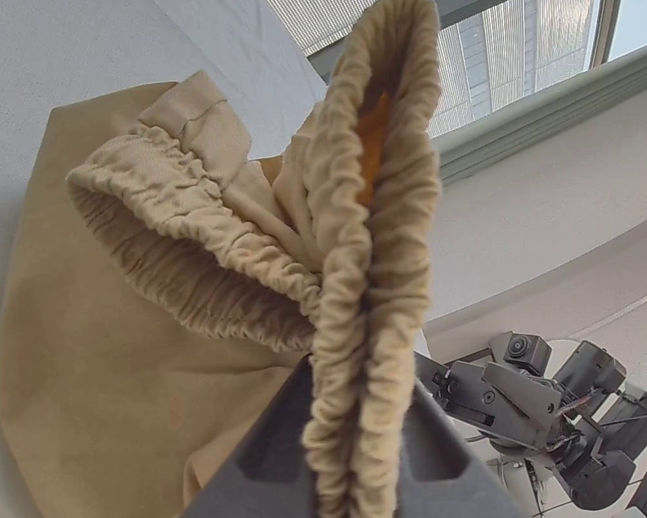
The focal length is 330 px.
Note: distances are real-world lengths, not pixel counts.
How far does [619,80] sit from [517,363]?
2.307 metres

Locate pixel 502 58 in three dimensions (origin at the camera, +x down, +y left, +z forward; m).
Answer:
(-0.960, -0.896, 1.313)

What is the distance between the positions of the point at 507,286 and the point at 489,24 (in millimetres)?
1417

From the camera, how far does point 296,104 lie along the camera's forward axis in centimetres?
72.0

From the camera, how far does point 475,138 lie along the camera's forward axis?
1.669m

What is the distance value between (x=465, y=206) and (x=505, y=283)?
0.523 meters

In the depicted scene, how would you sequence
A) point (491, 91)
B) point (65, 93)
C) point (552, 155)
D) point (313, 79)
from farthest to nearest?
1. point (552, 155)
2. point (491, 91)
3. point (313, 79)
4. point (65, 93)

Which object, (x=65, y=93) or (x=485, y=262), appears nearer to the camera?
(x=65, y=93)

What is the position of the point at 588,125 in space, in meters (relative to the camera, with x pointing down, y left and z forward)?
(-0.788, -1.744, 1.673)

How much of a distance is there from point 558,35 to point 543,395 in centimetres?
194.3

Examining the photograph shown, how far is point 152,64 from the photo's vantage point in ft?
0.938

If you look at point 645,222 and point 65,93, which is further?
point 645,222

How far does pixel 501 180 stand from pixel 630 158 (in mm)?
907

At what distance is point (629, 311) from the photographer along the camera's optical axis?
188.4 cm

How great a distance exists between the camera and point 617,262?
1900 millimetres

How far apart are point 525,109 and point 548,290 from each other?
1.286 meters

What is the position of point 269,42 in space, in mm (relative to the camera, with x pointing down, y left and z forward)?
(-514, 138, 692)

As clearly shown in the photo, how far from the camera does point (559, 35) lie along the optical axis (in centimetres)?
123.9

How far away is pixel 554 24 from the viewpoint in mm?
1173

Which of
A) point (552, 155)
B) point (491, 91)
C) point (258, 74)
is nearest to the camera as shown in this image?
point (258, 74)

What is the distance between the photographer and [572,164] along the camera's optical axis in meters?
1.705

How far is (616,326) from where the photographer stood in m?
1.920

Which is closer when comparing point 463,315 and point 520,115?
point 520,115
